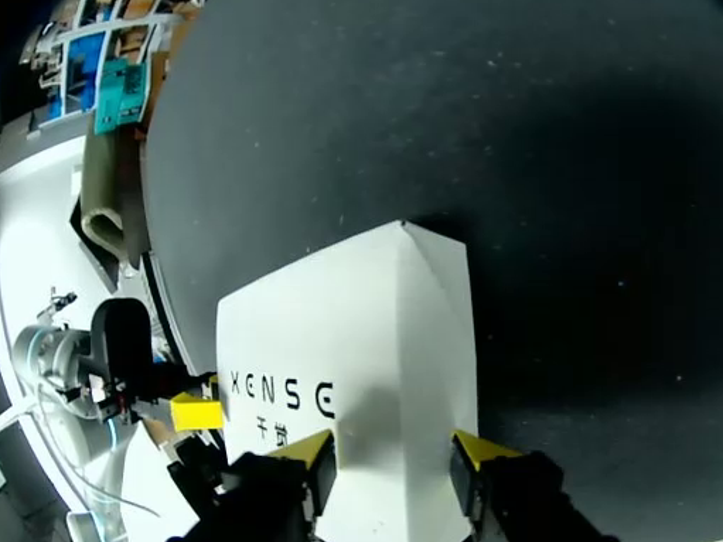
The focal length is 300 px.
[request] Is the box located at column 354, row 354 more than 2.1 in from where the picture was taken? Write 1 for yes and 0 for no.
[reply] 1
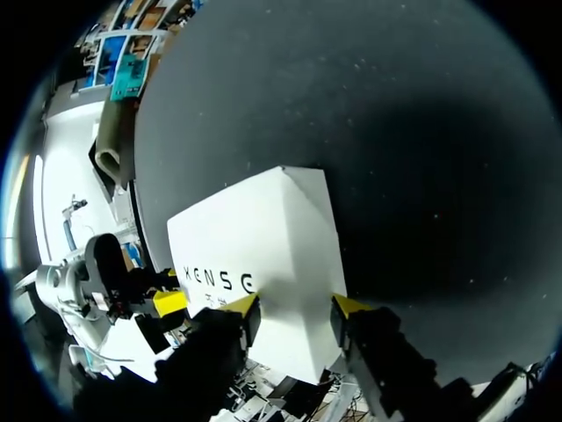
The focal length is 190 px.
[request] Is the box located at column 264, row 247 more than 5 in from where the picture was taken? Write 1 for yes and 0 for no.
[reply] 0
